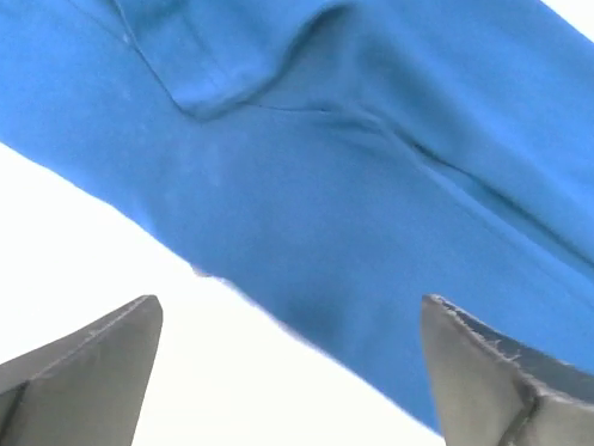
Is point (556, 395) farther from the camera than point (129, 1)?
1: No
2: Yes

1

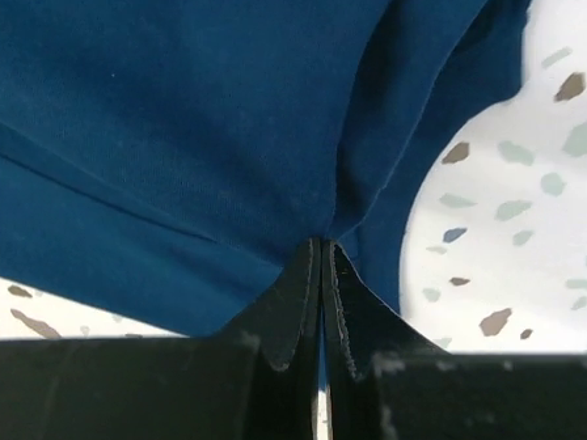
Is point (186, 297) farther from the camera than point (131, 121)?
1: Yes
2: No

1

